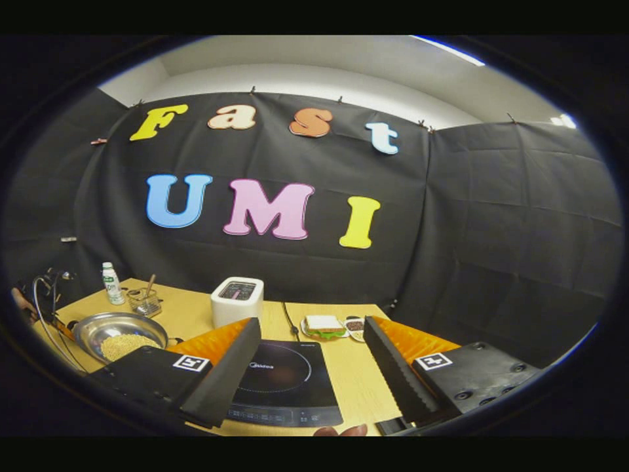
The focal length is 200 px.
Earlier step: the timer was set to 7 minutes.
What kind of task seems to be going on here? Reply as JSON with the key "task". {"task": "handling food or kitchen items at a table with a gripper"}
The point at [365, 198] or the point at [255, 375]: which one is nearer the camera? point at [255, 375]
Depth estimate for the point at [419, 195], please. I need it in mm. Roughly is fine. 936
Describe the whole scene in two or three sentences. A wooden table holds kitchen items, with two gripper jaws reaching in from the bottom of the view. Behind it hangs a black curtain with large colourful letters on it. The view is rounded, with dark edges, as if through a wide-angle lens.
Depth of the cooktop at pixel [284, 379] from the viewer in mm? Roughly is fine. 288
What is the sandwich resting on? The sandwich is on a plate.
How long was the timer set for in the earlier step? 7 minutes
